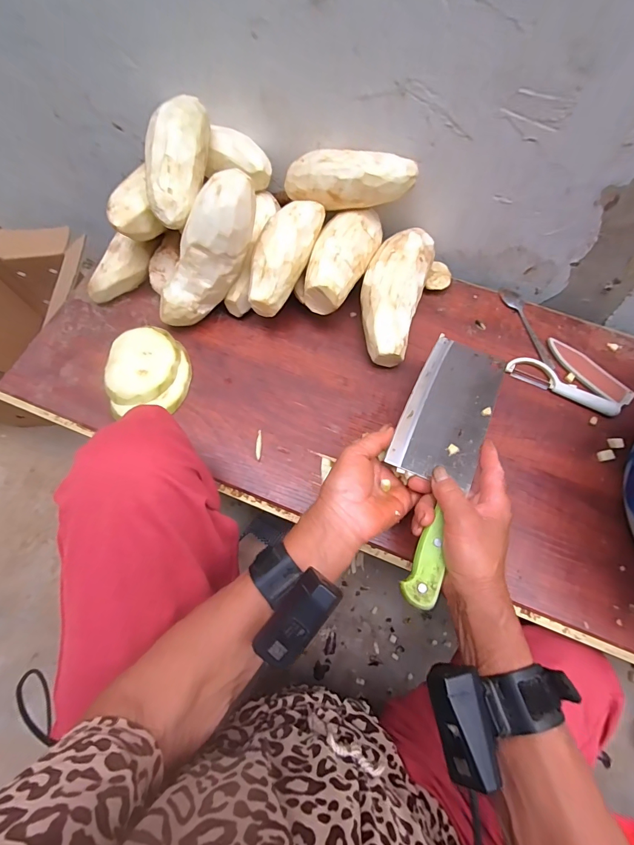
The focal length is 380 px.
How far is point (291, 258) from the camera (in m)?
0.440
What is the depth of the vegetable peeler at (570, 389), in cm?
48.1
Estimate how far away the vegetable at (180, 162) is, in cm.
42.1
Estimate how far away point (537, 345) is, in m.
0.514
